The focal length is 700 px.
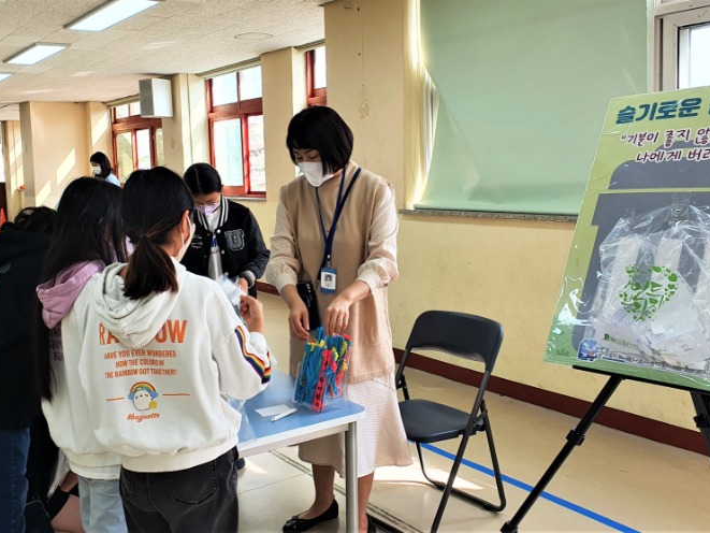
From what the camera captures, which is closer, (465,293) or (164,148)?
(465,293)

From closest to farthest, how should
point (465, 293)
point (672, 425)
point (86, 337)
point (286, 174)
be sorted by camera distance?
point (86, 337), point (672, 425), point (465, 293), point (286, 174)

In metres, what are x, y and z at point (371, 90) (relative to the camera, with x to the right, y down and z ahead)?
(0.12, -1.26, 5.00)

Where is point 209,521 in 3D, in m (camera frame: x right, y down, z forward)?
(-0.32, 0.55, 1.51)

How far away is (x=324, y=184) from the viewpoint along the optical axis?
7.61ft

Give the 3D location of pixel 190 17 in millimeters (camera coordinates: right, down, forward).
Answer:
(-1329, -2012, 5630)

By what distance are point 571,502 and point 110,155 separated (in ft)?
36.1

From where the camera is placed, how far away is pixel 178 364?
4.78ft

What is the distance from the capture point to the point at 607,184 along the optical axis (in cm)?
206

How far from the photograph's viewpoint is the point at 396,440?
2354 millimetres

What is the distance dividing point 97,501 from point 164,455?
382 mm

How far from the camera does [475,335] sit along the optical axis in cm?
270

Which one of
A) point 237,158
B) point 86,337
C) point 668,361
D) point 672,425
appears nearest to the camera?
point 86,337

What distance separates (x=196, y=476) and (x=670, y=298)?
1.28 m

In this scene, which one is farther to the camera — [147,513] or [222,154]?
[222,154]

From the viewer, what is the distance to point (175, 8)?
17.4 feet

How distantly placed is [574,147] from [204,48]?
4.51 m

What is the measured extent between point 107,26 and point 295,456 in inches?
171

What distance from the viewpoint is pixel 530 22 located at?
3.91 meters

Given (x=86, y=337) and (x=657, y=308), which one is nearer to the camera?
(x=86, y=337)

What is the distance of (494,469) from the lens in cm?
271

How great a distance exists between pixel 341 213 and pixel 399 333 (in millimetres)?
2796

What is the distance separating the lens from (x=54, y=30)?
240 inches
